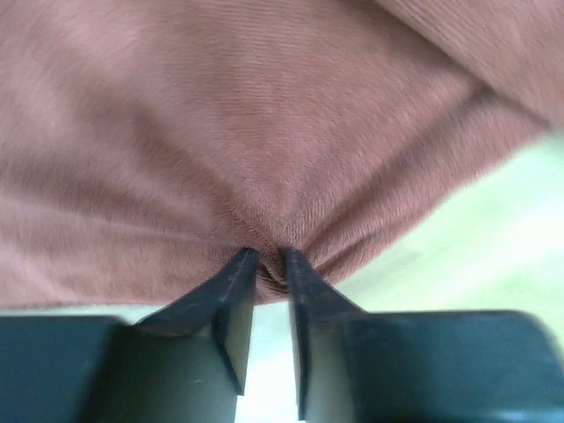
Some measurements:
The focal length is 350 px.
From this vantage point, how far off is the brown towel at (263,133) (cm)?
I'd say 13.2 cm.

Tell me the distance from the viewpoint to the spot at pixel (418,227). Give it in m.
It's about 0.159 m away.

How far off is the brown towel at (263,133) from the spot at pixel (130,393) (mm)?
It comes to 106 mm.

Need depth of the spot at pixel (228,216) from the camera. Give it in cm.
Close to 14.7 cm.

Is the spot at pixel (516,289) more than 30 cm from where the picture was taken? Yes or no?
no

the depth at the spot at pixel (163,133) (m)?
It's roughly 0.131 m from the lens.

